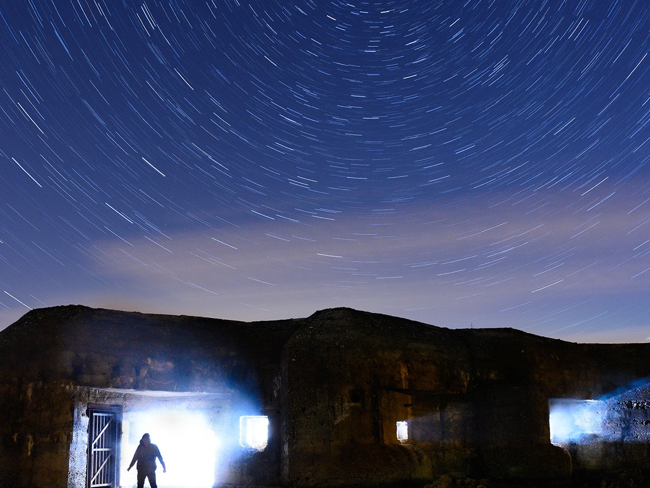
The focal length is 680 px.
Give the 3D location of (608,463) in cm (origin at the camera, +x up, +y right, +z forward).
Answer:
(-543, 698, 1650)

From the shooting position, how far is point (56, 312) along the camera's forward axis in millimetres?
14854

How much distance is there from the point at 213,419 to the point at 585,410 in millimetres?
9209

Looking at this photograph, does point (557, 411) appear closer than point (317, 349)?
No

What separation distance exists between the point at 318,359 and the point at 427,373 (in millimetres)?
2560

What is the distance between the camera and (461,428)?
49.2ft

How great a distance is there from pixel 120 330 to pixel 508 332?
950 centimetres

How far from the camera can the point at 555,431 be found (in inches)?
666

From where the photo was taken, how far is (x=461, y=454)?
14.9 metres

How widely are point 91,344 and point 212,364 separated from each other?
2.74 metres

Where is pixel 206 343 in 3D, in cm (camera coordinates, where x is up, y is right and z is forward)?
(-238, -280, 1601)

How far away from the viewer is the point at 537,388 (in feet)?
47.9

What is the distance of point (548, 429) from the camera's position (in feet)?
48.2

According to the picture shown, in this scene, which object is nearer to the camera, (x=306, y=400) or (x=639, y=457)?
(x=306, y=400)

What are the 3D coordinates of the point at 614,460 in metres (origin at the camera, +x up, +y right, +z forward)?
(-5.38, 7.14, 16.52)

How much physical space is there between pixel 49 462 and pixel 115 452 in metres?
2.37

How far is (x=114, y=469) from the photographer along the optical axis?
618 inches

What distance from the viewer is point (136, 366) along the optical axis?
48.9ft

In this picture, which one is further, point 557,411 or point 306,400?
point 557,411

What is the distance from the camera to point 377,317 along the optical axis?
50.9 ft

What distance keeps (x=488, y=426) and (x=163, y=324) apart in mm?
7764
